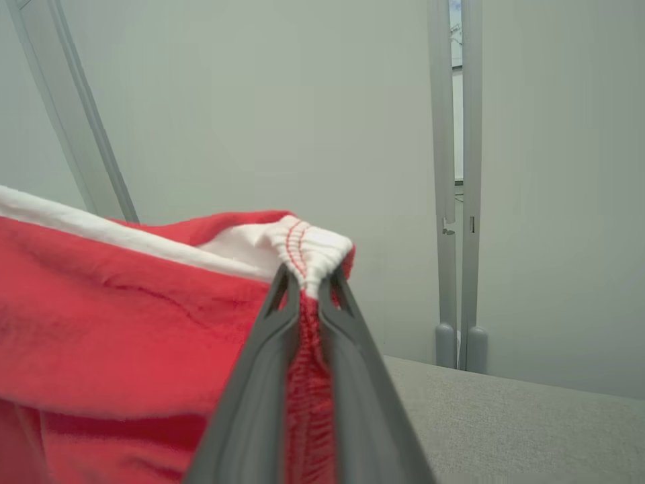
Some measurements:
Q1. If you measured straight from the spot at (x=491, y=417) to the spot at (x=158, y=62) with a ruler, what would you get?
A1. Best guess: 0.999 m.

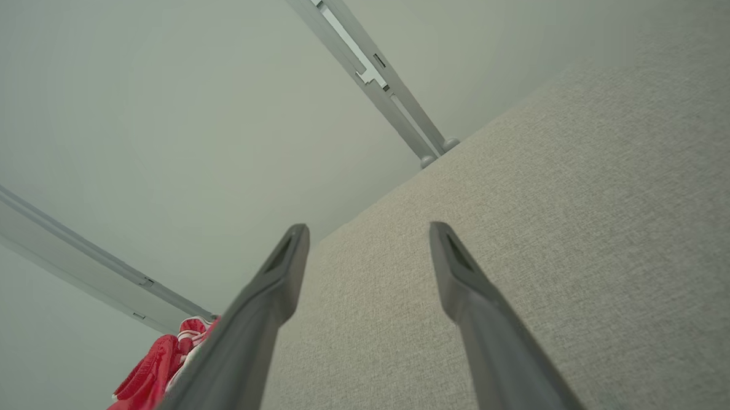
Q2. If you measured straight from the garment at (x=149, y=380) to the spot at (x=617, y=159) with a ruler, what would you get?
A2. Best guess: 0.659 m.

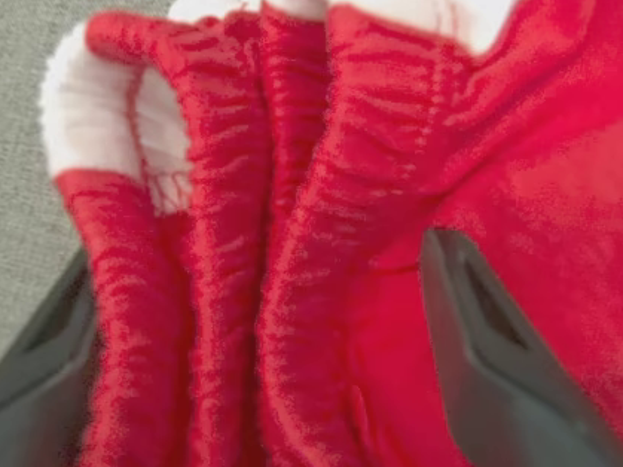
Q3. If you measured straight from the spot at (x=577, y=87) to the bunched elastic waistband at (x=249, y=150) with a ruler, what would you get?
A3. Best guess: 0.053 m.

